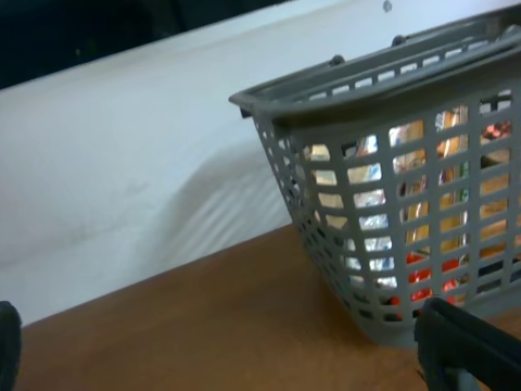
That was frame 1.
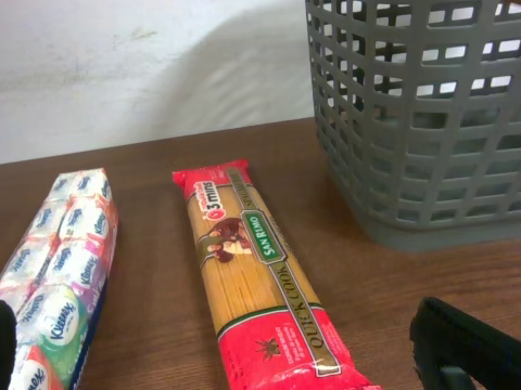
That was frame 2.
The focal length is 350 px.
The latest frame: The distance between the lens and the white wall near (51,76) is 52cm.
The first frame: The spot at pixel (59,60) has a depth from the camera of 55cm.
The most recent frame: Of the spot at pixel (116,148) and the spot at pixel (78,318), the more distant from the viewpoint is the spot at pixel (116,148).
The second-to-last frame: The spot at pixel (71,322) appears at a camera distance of 58cm.
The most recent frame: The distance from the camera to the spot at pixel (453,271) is 33cm.
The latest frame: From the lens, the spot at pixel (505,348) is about 7cm away.
